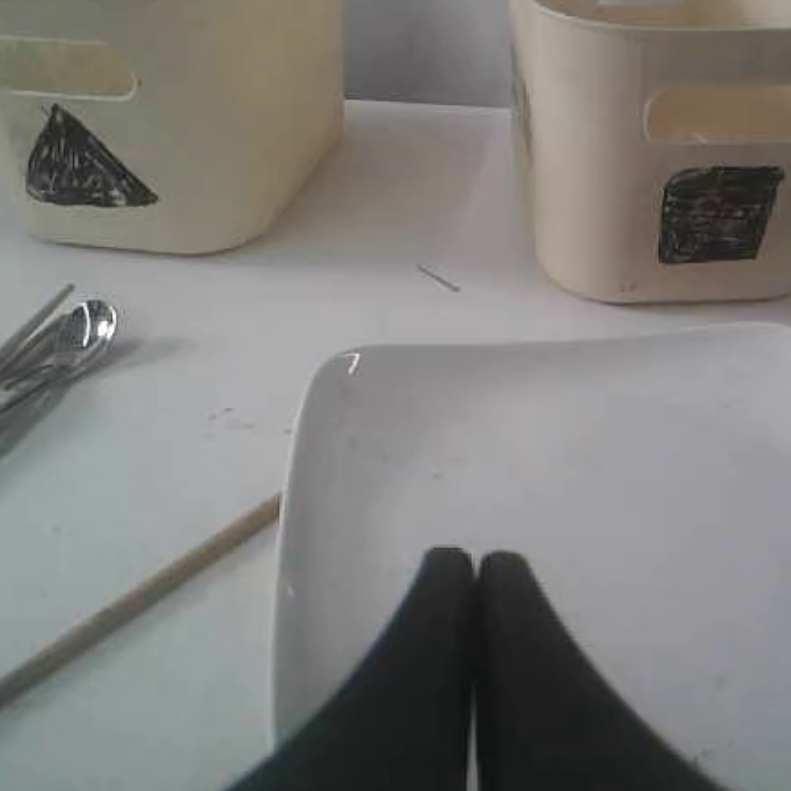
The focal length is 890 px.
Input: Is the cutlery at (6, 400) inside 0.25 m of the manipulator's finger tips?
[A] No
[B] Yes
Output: [A] No
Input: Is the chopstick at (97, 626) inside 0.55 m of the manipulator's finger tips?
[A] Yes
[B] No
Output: [A] Yes
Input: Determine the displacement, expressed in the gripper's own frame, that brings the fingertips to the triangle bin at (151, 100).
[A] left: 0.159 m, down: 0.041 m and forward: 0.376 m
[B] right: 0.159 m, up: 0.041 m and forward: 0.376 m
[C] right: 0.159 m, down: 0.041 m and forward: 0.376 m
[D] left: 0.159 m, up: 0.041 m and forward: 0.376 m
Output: [D] left: 0.159 m, up: 0.041 m and forward: 0.376 m
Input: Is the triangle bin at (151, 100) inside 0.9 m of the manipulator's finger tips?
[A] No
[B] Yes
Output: [B] Yes
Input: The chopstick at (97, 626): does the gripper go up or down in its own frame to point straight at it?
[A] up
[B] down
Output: [B] down
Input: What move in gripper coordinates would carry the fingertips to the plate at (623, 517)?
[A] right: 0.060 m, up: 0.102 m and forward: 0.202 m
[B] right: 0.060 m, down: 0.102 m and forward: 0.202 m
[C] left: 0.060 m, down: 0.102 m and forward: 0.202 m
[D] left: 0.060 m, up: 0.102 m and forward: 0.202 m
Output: [B] right: 0.060 m, down: 0.102 m and forward: 0.202 m
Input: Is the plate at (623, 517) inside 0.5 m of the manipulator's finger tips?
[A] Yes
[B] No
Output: [A] Yes
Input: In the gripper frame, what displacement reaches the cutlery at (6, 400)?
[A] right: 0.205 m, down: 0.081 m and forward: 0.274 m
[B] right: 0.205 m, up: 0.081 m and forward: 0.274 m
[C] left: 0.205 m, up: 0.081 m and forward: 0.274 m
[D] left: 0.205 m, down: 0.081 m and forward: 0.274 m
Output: [D] left: 0.205 m, down: 0.081 m and forward: 0.274 m
